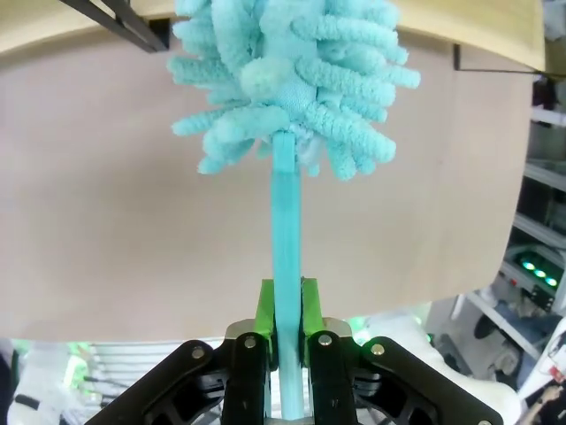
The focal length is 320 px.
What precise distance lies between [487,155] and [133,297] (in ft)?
1.957

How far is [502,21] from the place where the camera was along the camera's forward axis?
0.213m

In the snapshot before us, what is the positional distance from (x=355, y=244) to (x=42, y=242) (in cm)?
45.2

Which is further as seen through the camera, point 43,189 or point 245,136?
point 43,189

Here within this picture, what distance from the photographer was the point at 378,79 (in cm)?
9.5

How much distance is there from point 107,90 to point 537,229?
67.25 inches

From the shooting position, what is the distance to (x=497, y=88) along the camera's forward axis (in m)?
0.413

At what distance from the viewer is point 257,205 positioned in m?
0.405

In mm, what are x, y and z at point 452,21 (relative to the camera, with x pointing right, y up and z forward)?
(140, 164, 206)

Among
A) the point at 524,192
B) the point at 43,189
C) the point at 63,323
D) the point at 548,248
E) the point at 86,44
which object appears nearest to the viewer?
the point at 86,44

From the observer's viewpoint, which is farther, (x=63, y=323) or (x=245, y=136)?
(x=63, y=323)

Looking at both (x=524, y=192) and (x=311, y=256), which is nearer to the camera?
(x=311, y=256)

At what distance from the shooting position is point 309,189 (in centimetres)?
41.0

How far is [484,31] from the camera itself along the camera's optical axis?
214 mm

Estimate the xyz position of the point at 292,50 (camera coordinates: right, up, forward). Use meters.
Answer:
(0.002, 0.050, 0.087)

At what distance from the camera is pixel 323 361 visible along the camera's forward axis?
9.4 cm

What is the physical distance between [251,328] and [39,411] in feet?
2.070

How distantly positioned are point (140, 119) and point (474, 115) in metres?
0.474

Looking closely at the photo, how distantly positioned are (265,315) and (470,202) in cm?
48.8

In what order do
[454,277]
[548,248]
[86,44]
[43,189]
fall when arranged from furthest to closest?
[548,248] → [454,277] → [43,189] → [86,44]

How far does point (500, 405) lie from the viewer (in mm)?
404

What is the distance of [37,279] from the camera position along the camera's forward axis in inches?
14.59

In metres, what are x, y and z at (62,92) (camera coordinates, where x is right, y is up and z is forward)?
(-0.264, 0.149, 0.296)
